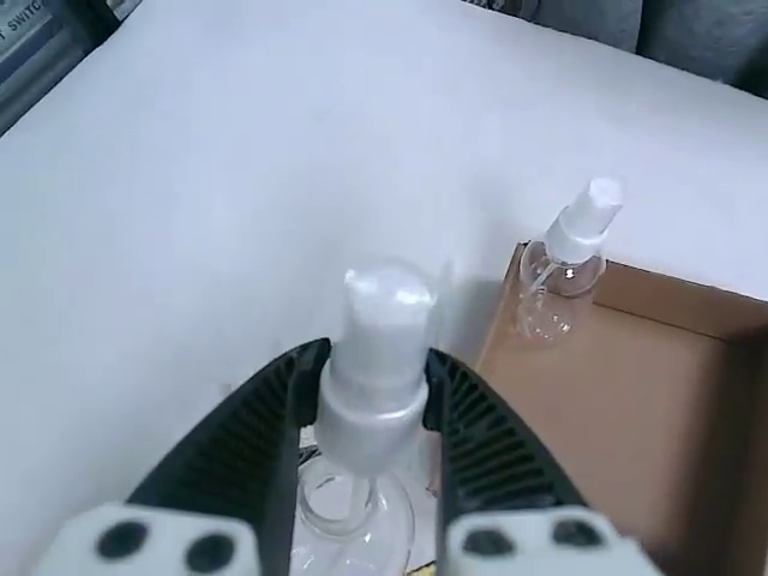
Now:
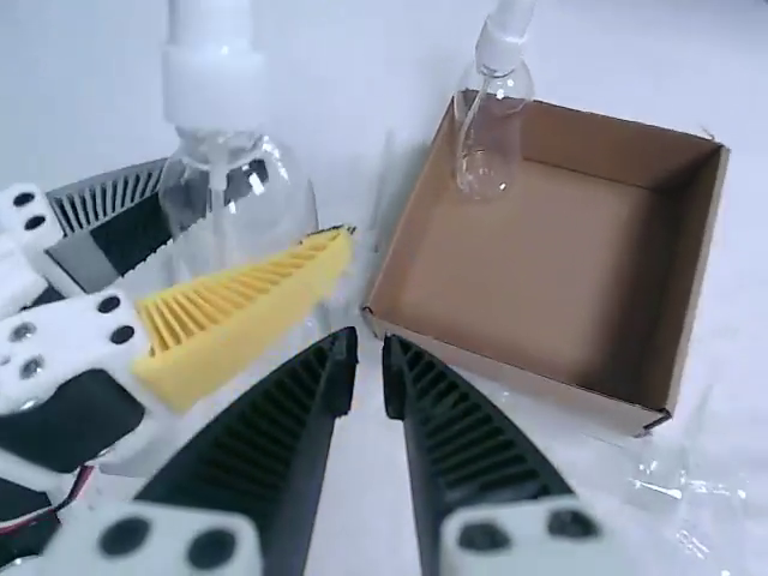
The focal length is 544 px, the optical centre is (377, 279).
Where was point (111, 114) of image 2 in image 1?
[142, 221]
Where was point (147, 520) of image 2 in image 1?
on the gripper
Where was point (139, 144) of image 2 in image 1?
[173, 253]
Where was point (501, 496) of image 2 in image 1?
on the gripper
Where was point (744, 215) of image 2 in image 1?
out of view
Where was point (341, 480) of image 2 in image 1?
out of view
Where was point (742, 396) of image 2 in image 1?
out of view
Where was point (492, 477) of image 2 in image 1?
on the gripper
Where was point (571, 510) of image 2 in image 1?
on the gripper
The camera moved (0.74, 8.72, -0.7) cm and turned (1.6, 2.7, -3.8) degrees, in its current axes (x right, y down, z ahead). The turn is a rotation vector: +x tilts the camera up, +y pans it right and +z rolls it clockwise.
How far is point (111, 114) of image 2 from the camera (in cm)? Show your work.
Match in image 1: (142, 221)
Lens distortion: small
Corrected for the turn = (142, 221) rotated by (-1.6, -2.7, 3.8) degrees = (116, 219)
Disparity in y = 219 - 114 = 105 px
Pixels from centre = 219 - 279 = -60 px
Depth = (focal length * move down - pixels from centre * move ahead) / disparity = (544 * 8.72 - (-60) * (-0.7)) / 105 = (4743.68 - 42) / 105 = 4701.68 / 105 = 44.8 cm
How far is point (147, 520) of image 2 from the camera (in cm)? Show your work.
Match in image 1: it moves with the camera, so can't triangulate
Depth ~ 7.7 cm
